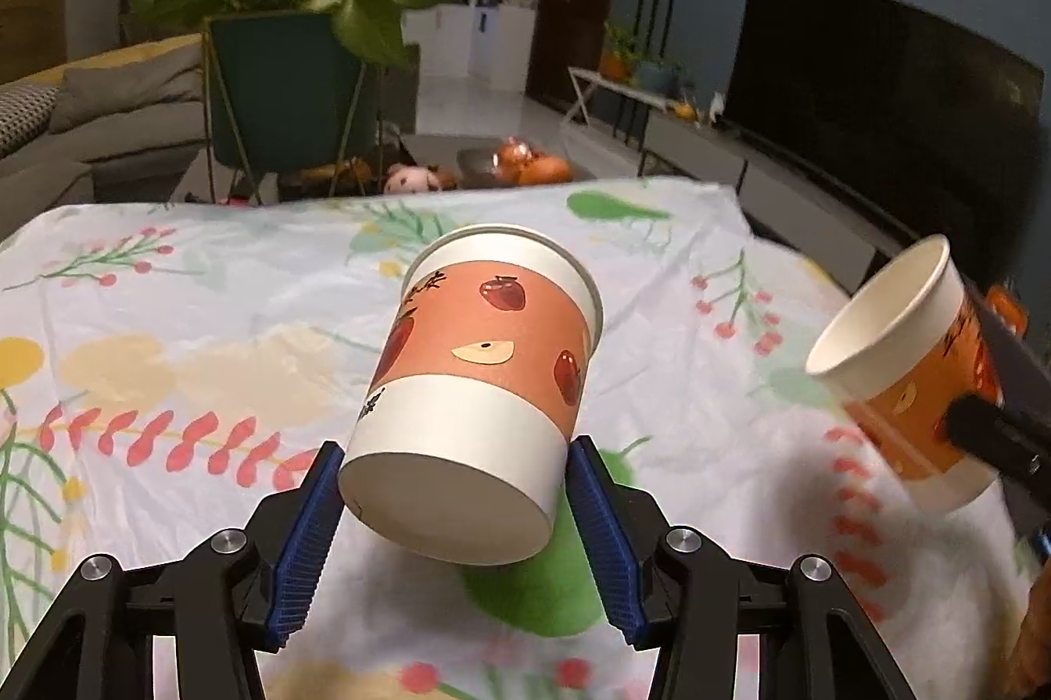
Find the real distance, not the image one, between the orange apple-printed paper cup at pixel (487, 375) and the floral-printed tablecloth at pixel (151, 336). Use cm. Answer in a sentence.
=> The 3D distance between the orange apple-printed paper cup at pixel (487, 375) and the floral-printed tablecloth at pixel (151, 336) comes to 18.0 cm.
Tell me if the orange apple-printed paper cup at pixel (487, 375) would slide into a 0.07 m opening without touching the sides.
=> Yes
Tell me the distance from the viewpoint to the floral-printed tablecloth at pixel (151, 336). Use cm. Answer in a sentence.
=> The distance from the camera to the floral-printed tablecloth at pixel (151, 336) is 19.6 cm.
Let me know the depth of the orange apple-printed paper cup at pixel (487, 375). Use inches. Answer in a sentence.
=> Looking through the camera, the orange apple-printed paper cup at pixel (487, 375) is about 4.1 in away.
